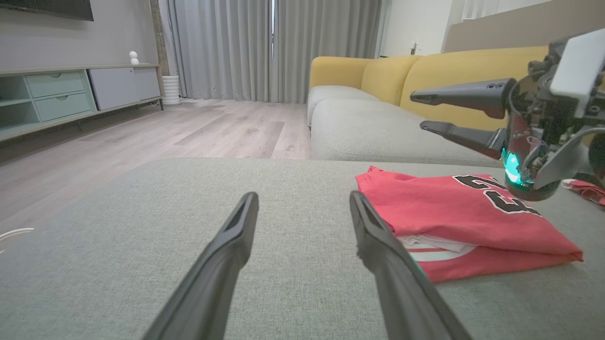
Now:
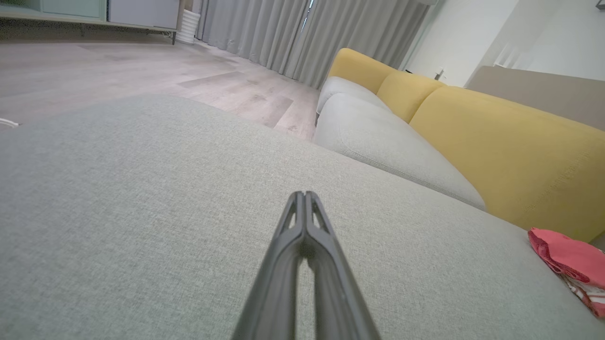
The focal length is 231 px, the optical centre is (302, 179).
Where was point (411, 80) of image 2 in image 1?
[388, 64]
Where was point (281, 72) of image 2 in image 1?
[267, 100]
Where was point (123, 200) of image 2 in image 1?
[118, 273]
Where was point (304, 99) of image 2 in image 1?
[294, 117]
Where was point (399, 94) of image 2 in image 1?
[381, 80]
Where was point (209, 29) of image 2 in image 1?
[190, 85]
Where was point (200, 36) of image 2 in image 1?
[185, 94]
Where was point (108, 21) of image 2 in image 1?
[99, 111]
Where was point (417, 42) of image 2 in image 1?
[382, 26]
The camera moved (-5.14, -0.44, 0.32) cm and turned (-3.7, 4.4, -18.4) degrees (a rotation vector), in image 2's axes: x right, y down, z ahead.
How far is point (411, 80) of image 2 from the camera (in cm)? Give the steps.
In image 1: (388, 64)
Lens distortion: small
Without the rotation = (388, 64) rotated by (3.7, -4.4, 18.4) degrees = (405, 80)
Shift in x = 405 - 411 = -6 px, too small to triangulate
Depth ≈ 186.3 cm
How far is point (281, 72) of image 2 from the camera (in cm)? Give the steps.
In image 1: (267, 100)
Lens distortion: small
Without the rotation = (267, 100) rotated by (3.7, -4.4, 18.4) degrees = (278, 72)
Shift in x = 278 - 281 = -3 px, too small to triangulate
Depth ≈ 349.1 cm
